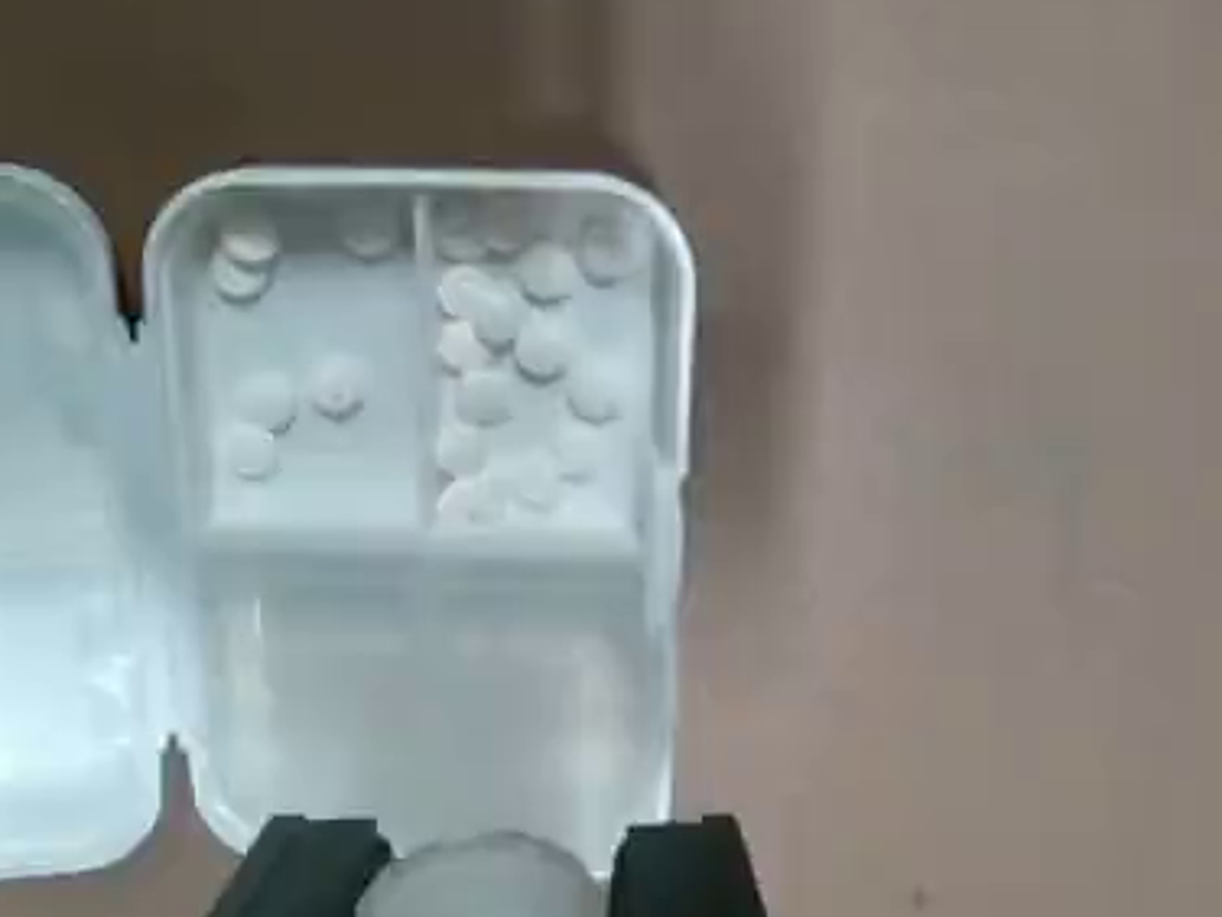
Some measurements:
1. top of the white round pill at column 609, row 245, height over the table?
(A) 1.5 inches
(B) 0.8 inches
B
